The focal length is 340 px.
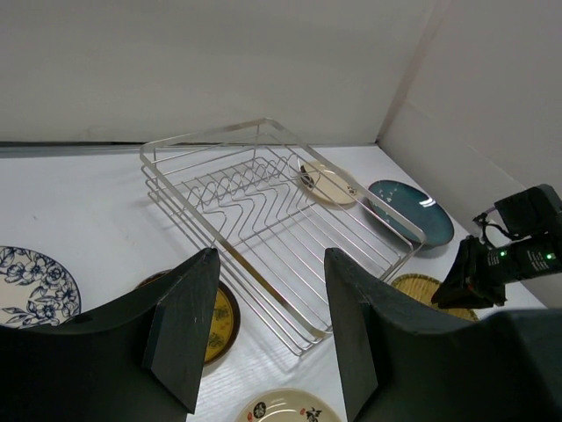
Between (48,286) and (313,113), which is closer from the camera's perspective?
(48,286)

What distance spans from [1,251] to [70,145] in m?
0.284

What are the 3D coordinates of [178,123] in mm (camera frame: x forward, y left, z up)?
(731, 223, 197)

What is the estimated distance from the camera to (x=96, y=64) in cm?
58.0

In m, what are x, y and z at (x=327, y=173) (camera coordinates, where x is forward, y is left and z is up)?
(0.837, -0.106, 0.103)

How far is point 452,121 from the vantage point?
888 millimetres

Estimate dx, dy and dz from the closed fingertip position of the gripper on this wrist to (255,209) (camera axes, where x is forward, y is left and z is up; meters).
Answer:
(0.525, 0.048, 0.029)

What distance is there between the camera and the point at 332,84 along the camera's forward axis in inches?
33.89

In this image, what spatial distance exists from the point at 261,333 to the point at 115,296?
20.3 centimetres

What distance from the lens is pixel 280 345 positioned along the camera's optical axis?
1.567 ft

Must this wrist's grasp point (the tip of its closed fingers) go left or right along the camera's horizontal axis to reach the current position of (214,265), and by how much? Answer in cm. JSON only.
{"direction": "left", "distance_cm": 2.3}

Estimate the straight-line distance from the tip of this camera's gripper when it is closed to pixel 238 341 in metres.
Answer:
0.353

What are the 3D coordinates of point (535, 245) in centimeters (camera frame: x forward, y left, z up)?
(46.4, -34.4, -4.0)

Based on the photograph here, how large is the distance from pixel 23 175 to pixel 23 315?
0.275m

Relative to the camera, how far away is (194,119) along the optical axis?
741mm

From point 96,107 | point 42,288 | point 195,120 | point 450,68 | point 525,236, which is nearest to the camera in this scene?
point 42,288

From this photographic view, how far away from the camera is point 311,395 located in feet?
1.392

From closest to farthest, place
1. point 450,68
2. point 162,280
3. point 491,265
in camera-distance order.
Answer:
point 162,280
point 491,265
point 450,68

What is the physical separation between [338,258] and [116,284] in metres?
0.431

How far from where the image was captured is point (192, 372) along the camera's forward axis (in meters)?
0.109

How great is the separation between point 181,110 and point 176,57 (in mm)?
108

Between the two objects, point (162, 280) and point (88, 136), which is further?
point (88, 136)

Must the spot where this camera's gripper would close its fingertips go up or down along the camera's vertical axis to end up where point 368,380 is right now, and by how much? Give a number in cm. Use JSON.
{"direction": "down", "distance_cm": 2.0}

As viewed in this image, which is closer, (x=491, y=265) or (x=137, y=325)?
(x=137, y=325)

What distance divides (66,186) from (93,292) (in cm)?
22.0

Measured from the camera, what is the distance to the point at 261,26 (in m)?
0.673

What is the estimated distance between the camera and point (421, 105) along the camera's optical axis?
959mm
